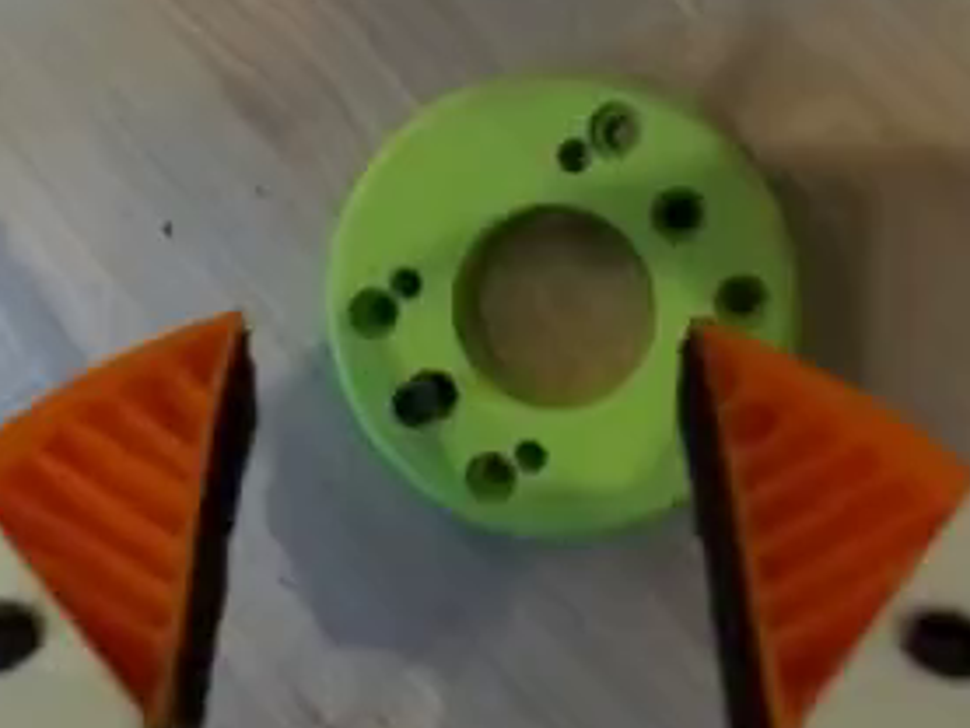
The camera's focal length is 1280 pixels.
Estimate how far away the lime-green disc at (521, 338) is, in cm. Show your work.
Physical size ≈ 8.7 cm
Edge pixels: (415, 486), (685, 111)
Apparent size = sqrt((685 - 415)^2 + (486 - 111)^2) = 462 px
Depth = focal length * physical size / apparent size = 1280 * 8.7 / 462 = 24.1 cm
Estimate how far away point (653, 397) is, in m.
0.23
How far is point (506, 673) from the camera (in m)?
0.26
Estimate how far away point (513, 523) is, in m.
0.24
